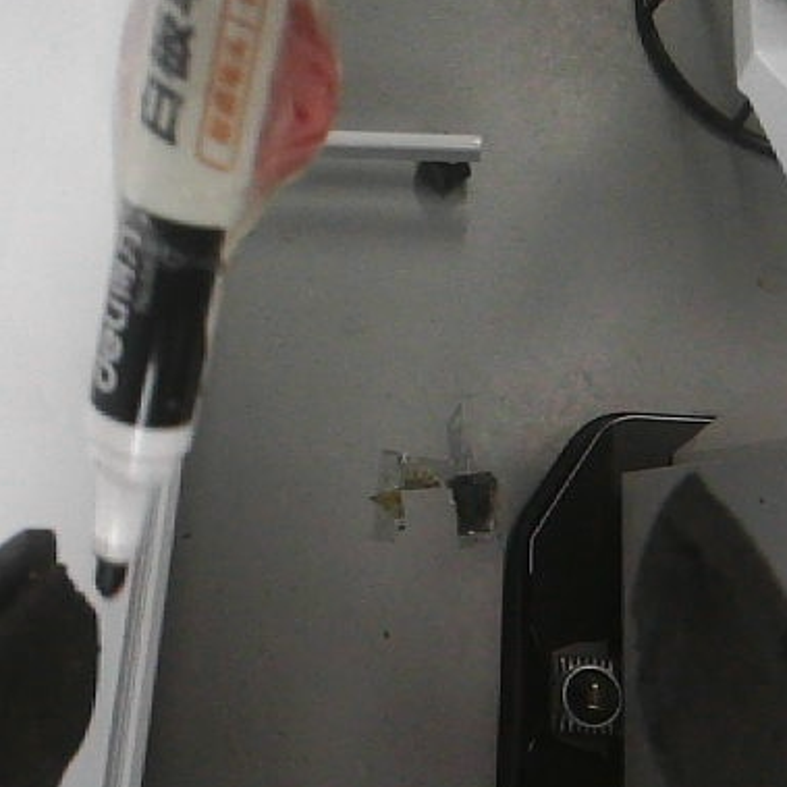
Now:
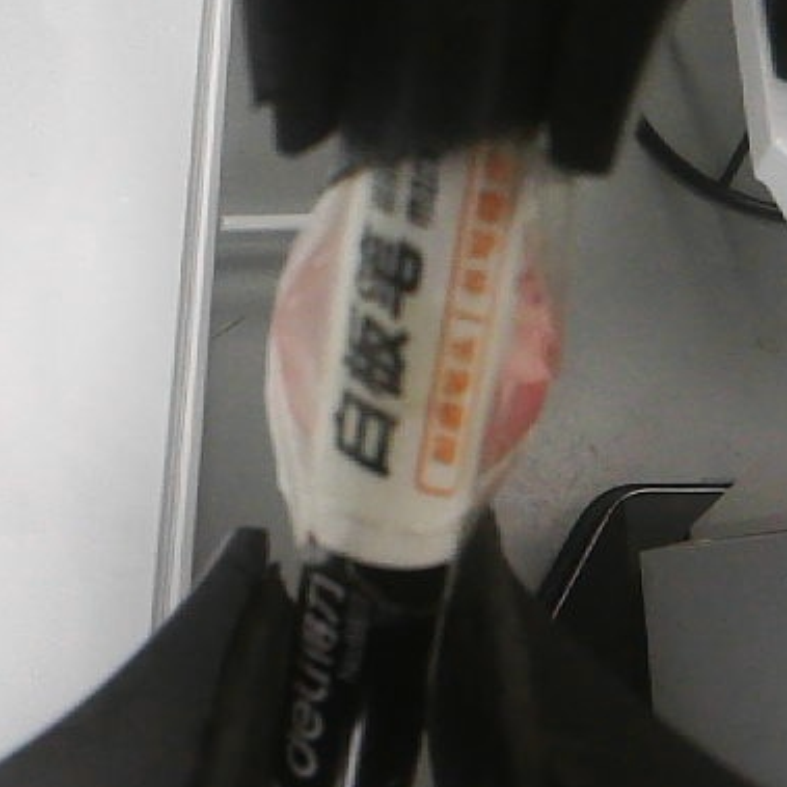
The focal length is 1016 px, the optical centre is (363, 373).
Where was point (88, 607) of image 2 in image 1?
[82, 460]
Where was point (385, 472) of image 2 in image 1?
moved
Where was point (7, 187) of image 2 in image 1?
[19, 60]
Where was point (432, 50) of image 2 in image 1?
moved
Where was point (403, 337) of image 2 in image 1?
moved
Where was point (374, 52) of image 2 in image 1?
moved
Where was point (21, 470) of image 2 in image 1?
[24, 328]
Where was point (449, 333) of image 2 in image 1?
moved
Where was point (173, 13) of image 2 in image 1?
out of view
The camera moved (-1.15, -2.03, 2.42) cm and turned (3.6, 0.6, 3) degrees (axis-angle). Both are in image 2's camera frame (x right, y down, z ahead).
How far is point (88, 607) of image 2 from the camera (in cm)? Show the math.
Match in image 1: (82, 460)
Lens distortion: small
Corrected for the turn = (82, 460) rotated by (-3.6, -0.6, -3) degrees = (75, 540)
Shift in y = 540 − 607 = -67 px
Pixels from centre = 540 − 373 = 167 px
Depth = (focal length × move down − pixels from centre × move ahead) / shift = (1016 × (-2.03) − 167 × 2.42) / (-67) = (-2062.48 − 404.14) / (-67) = -2466.62 / (-67) = 36.8 cm
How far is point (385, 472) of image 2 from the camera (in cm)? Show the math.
Match in image 1: it moved, so can't triangulate
Depth ≈ 9.4 cm
